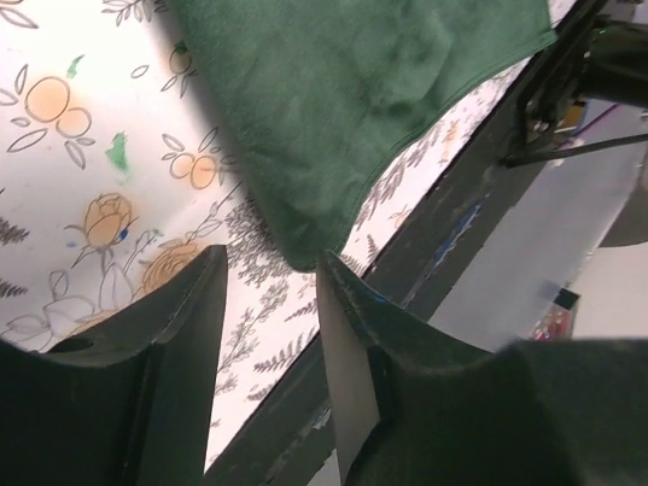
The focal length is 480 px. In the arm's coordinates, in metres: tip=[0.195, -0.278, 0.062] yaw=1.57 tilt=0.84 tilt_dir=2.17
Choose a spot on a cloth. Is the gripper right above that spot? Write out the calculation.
Cloth: pixel (338, 24)
Where the gripper would land: (192, 211)
Error right in the picture ≈ 0.072 m
Error up in the picture ≈ 0.063 m
Picture right, in the arm's axes = (cos(yaw), sin(yaw)) = (cos(1.57), sin(1.57)) = (0.001, 1.000)
Picture up, in the arm's axes = (-sin(yaw), cos(yaw)) = (-1.000, 0.001)
Move = error right × picture right + error up × picture up = 0.072 × (0.001, 1.000) + 0.063 × (-1.000, 0.001) = (-0.063, 0.072) m
New position = tip + move = (0.195, -0.278) + (-0.063, 0.072) = (0.132, -0.206) m
Length of the move = √((-0.063)² + 0.072²) = 0.096 m
Lined up (within 0.02 m)? 0.096 ≥ 0.02, so no
